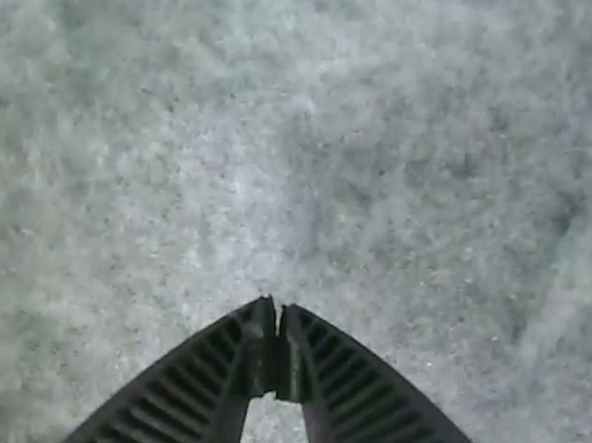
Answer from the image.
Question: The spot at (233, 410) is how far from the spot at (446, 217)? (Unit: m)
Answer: 0.060

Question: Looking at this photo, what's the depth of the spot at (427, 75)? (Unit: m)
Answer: 0.129

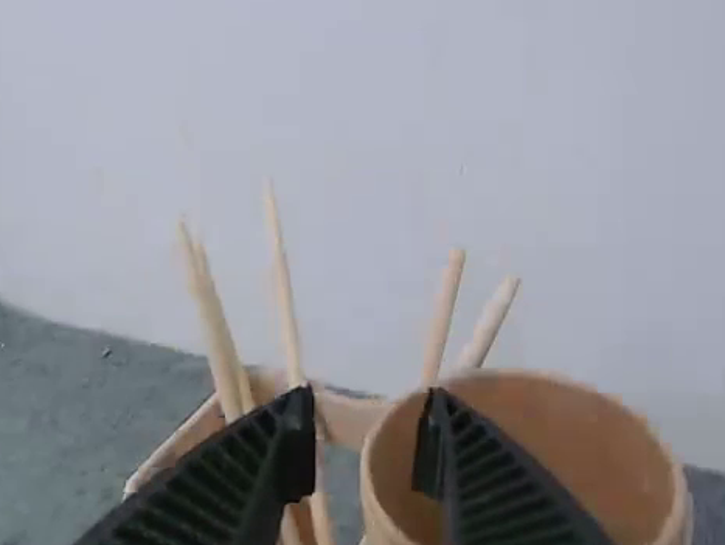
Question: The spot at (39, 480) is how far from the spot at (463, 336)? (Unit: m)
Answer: 0.270

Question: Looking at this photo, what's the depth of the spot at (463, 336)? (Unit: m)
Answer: 0.444

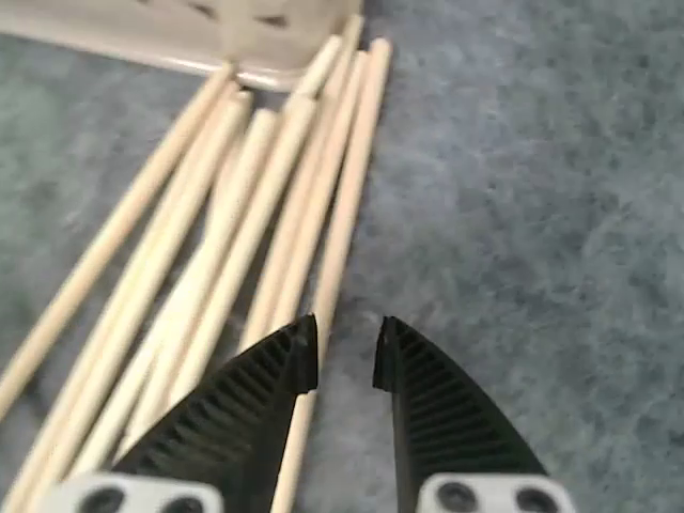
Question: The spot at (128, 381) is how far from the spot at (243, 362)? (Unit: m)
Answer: 0.050

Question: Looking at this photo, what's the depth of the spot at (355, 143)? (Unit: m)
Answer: 0.139

